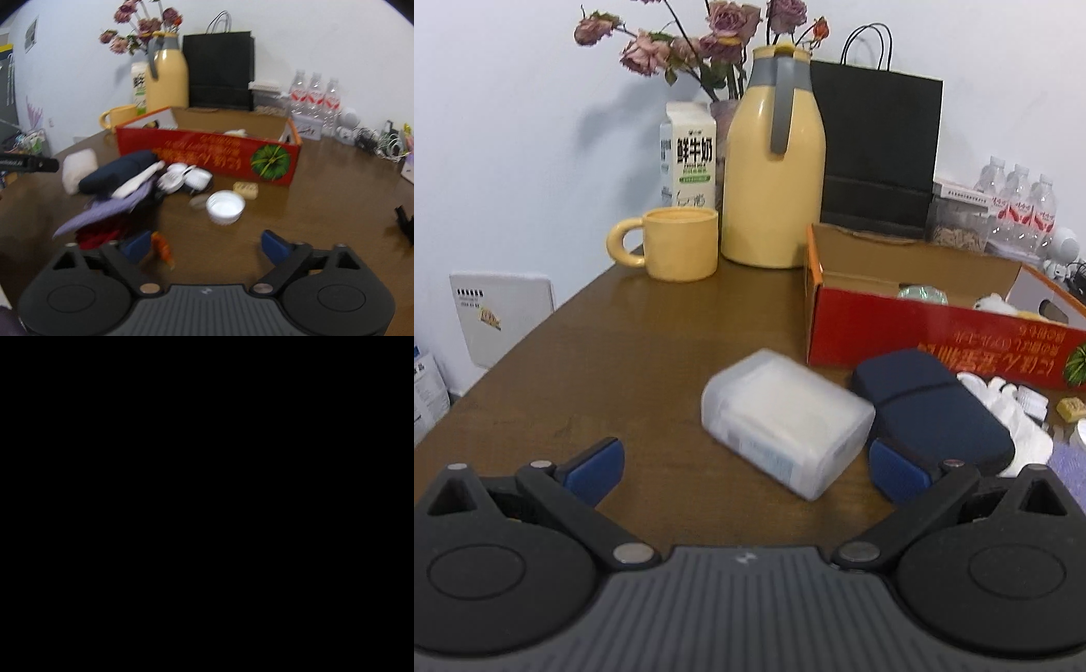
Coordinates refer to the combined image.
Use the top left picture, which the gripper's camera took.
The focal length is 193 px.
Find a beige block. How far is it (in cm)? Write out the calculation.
Pixel: (246, 190)
Edge pixels: (232, 190), (258, 191)
Size in pixels = √((258 - 232)² + (191 - 190)²) = 26 px
True size ≈ 3.4 cm
Distance = focal length × true size / size in pixels = 193 × 3.4 / 26 = 25.2 cm
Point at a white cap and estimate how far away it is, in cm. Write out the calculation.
Pixel: (225, 207)
Edge pixels: (208, 198), (240, 216)
Size in pixels = √((240 - 208)² + (216 - 198)²) = 37 px
True size ≈ 4.3 cm
Distance = focal length × true size / size in pixels = 193 × 4.3 / 37 = 22.4 cm
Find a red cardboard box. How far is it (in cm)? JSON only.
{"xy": [207, 155], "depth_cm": 29.5}
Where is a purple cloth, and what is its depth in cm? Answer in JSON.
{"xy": [109, 212], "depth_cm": 14.1}
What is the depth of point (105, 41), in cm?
53.0
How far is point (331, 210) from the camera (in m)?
0.23
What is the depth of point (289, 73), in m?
0.56
